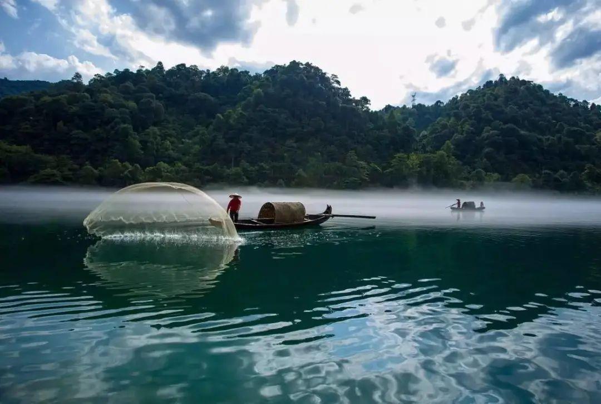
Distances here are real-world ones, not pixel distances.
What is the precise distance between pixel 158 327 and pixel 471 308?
20.3 feet

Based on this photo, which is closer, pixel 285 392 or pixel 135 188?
pixel 285 392

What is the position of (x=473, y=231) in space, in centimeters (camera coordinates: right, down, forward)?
(1030, 174, 2527)

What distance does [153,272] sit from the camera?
37.2 ft

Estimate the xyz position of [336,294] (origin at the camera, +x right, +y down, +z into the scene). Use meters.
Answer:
(0.83, 2.10, 9.63)

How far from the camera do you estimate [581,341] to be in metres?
7.05

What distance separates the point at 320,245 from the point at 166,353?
38.8ft

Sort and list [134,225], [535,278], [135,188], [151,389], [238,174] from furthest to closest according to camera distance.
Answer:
[238,174] > [134,225] > [135,188] > [535,278] > [151,389]

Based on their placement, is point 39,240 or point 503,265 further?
point 39,240

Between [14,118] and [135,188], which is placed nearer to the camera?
[135,188]

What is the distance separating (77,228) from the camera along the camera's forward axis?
22047 millimetres

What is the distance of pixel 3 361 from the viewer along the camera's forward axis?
5711 millimetres

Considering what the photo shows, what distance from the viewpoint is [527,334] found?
286 inches

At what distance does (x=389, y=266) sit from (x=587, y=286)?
17.2 ft

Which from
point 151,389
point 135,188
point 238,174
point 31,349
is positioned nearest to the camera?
point 151,389

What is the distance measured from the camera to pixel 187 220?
27.8 m

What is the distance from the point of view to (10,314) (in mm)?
7719

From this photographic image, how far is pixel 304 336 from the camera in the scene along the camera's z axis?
686 centimetres

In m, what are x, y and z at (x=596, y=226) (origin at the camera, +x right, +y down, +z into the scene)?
(20.60, 1.72, 29.62)

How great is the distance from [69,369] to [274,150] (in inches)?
2965

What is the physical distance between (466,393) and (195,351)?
368 centimetres

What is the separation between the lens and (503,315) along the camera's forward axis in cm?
835

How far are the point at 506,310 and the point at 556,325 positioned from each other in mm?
1000
